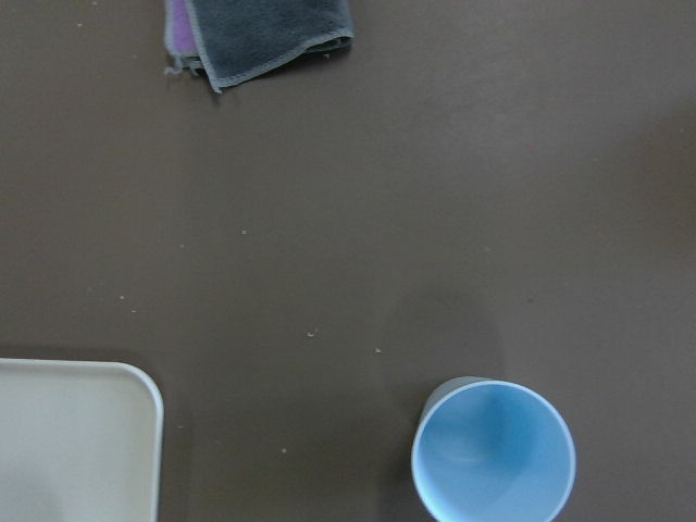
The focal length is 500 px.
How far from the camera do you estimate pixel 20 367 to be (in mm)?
348

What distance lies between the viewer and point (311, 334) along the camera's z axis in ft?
1.105

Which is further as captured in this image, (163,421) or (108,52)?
(108,52)

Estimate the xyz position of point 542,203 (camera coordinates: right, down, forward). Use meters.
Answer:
(0.128, -0.037, 0.333)

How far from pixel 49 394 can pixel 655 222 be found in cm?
42.2

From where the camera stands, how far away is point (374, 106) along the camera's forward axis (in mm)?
348

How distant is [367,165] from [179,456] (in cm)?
23.2

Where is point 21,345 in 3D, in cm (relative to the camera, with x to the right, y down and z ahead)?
(-23.0, 6.0, 35.2)

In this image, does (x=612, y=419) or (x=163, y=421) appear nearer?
(x=612, y=419)

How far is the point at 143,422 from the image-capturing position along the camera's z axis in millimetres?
338

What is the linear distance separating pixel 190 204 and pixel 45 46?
6.58 inches

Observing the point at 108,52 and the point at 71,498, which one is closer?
the point at 71,498

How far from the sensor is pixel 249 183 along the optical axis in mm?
349

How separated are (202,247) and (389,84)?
0.172 meters

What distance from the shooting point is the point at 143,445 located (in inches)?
13.24

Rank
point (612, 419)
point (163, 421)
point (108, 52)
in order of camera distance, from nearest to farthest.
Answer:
point (612, 419) < point (163, 421) < point (108, 52)

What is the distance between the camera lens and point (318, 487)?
0.327m

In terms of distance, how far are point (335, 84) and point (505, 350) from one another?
0.703 ft

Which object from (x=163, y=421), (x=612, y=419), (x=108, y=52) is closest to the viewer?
(x=612, y=419)

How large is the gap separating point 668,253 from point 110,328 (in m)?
0.375

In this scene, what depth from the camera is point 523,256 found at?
331 mm

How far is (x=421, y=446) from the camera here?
1.054ft

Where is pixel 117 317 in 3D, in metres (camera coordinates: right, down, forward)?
(-0.160, 0.040, 0.348)
